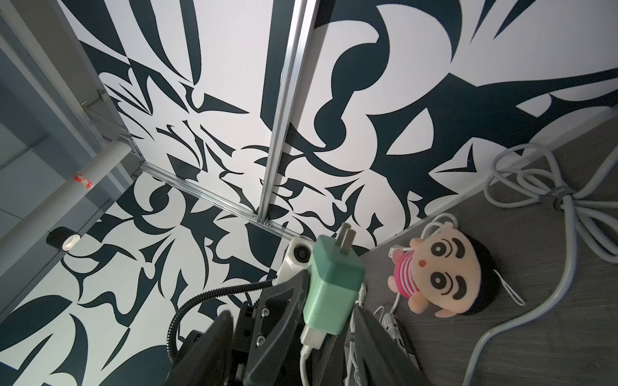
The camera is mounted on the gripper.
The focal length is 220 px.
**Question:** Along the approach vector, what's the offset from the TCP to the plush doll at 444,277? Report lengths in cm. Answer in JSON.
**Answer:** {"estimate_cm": 16}

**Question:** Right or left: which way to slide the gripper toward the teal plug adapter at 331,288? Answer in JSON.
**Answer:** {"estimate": "right"}

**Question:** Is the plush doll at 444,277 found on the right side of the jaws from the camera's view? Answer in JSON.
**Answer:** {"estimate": true}

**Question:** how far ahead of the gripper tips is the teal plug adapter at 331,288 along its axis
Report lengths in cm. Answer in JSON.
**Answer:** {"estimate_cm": 3}

